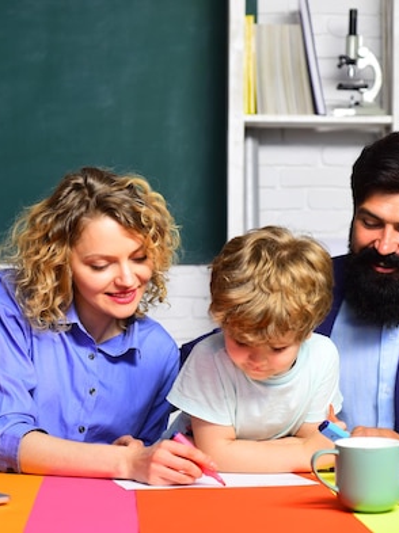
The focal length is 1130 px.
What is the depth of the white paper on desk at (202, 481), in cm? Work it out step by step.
Opposite edges: (114, 483), (309, 478)
True span: about 30.7 cm
Span in the image = sqrt((309 - 114)^2 + (483 - 478)^2) = 195 px
Depth = focal length * true span / span in the image = 1130 * 30.7 / 195 = 177.9 cm
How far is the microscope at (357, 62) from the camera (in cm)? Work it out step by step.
Opposite edges: (357, 8), (350, 115)
True span: about 34.1 cm
Span in the image = sqrt((357 - 350)^2 + (115 - 8)^2) = 107 px
Depth = focal length * true span / span in the image = 1130 * 34.1 / 107 = 360.1 cm
